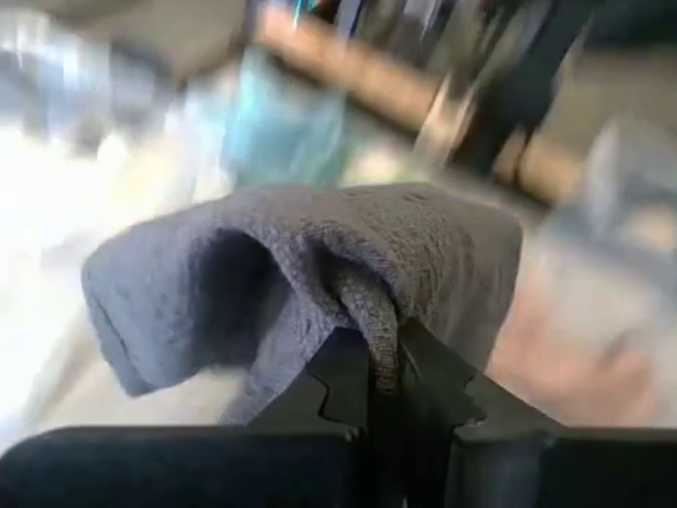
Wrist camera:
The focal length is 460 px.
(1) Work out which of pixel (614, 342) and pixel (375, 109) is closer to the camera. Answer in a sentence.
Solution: Pixel (614, 342) is closer to the camera.
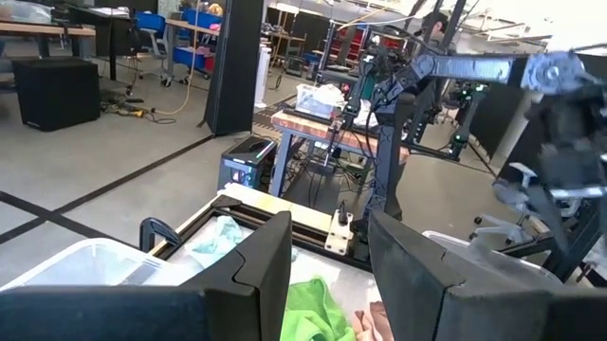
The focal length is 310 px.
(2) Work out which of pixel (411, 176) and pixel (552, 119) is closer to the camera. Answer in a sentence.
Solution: Pixel (552, 119) is closer to the camera.
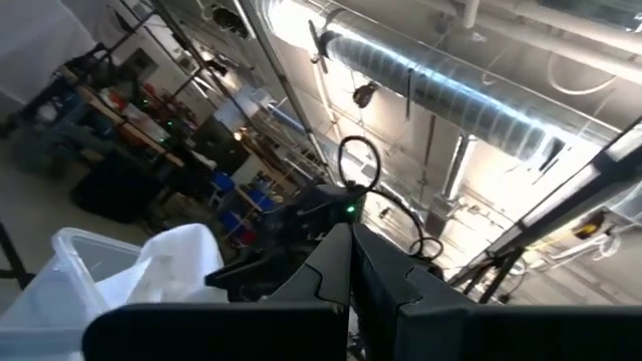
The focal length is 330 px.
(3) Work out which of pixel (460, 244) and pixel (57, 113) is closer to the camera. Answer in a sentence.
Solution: Pixel (57, 113) is closer to the camera.
